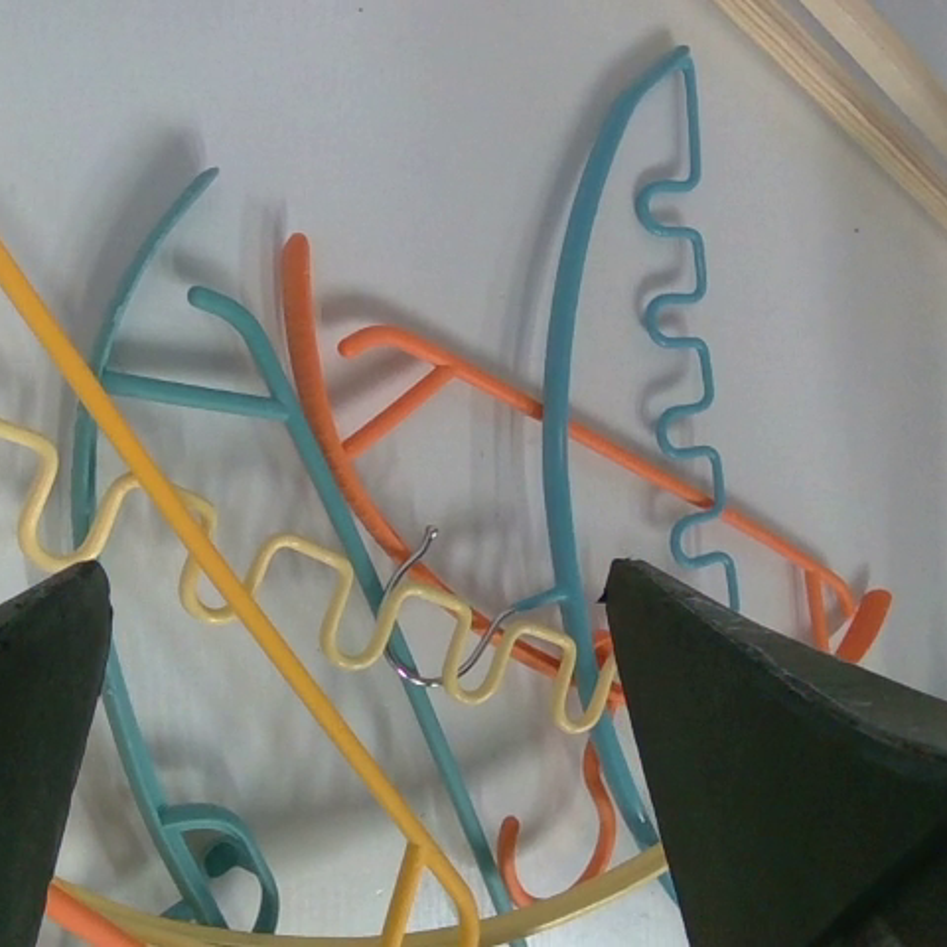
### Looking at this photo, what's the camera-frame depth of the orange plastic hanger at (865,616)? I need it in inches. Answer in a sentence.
I'd estimate 17.9 inches.

